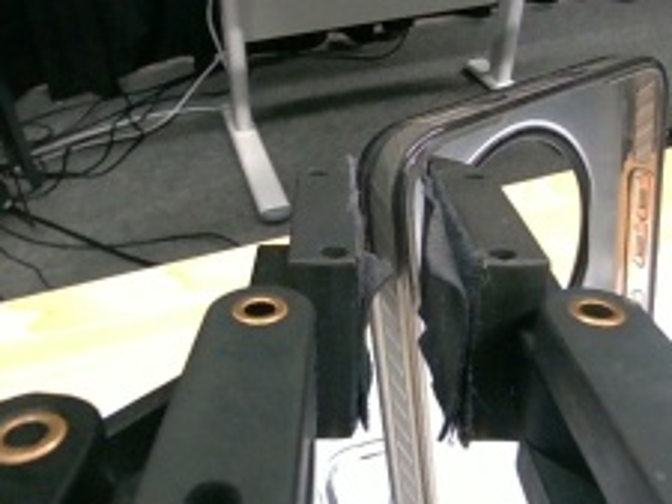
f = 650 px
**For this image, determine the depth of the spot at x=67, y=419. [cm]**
The camera is separated from the spot at x=67, y=419 by 6 cm.

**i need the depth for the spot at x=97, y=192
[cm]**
The distance between the lens and the spot at x=97, y=192 is 152 cm.

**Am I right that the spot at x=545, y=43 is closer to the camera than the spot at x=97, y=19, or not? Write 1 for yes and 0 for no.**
0

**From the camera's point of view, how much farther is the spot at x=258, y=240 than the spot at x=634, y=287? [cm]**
The depth gap between the spot at x=634, y=287 and the farther spot at x=258, y=240 is 122 cm.

